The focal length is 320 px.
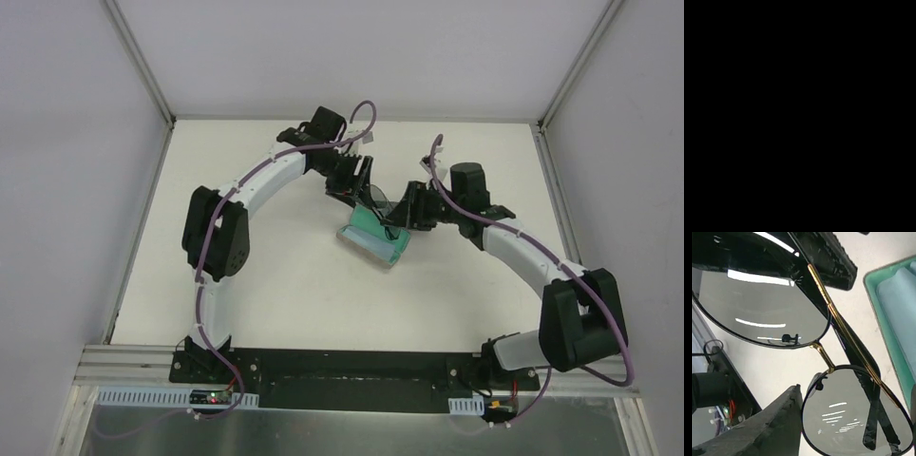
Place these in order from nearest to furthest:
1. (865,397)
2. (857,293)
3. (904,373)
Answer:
(865,397) → (904,373) → (857,293)

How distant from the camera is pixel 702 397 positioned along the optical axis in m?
0.56

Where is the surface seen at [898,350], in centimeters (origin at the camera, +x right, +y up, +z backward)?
(7.9, -0.5, -25.3)

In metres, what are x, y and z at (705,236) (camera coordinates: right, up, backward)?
(-0.039, 0.044, -0.138)

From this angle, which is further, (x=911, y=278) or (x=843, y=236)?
(x=843, y=236)

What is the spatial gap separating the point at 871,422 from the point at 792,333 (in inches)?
2.08

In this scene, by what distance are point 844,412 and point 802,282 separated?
5.9cm

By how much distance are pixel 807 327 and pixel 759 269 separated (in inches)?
1.24

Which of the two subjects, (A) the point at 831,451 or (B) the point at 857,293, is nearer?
(A) the point at 831,451

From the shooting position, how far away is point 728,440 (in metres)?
0.09

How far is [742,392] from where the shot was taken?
0.56 metres

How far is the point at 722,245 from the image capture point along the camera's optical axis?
13.9 cm

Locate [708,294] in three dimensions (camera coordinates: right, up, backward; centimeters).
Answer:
(-3.9, 2.1, -14.3)

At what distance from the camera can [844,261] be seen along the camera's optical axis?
14.8 centimetres

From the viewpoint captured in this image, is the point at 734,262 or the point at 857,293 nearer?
the point at 734,262

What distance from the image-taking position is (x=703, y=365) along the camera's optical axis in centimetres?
69.9

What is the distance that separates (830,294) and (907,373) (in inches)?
6.37

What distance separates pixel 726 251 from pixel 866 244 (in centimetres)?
22.2

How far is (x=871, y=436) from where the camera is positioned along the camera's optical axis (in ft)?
0.45

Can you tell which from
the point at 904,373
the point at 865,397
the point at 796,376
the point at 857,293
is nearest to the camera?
the point at 865,397

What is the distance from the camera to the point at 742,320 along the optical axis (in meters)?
0.14

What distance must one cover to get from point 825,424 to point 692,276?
0.08 m

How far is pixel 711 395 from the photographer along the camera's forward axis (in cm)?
56.7
